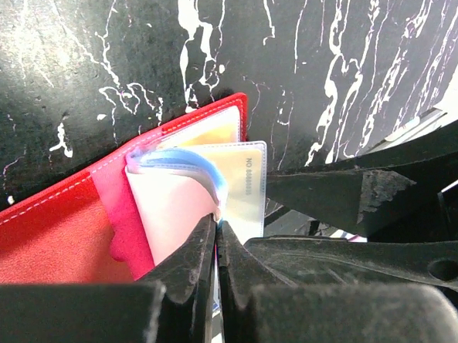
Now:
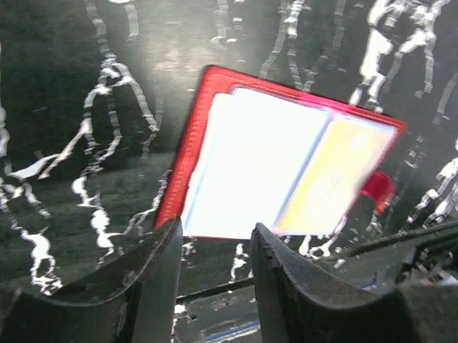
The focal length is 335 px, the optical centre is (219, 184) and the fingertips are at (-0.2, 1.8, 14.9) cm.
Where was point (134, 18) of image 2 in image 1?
out of view
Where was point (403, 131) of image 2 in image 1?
[257, 95]
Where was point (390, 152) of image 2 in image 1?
[252, 122]
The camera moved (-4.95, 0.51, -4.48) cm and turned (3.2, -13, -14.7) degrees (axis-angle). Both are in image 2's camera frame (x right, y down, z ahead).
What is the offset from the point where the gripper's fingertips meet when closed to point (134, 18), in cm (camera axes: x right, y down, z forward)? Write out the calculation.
Same point in image 1: out of view, so can't triangulate
Estimated depth ≈ 13.4 cm
Right of the camera = (x - centre x) × depth / focal length = (134 - 219) × 13.4 / 335 = -3.4 cm
Down from the camera = (y - centre y) × depth / focal length = (18 - 184) × 13.4 / 335 = -6.6 cm
Offset = (right, down, depth) - fingertips = (-3.4, -6.6, 13.4) - (-0.2, 1.8, 14.9) = (-3.2, -8.4, -1.5) cm
Would closing now pinch that exact spot? no
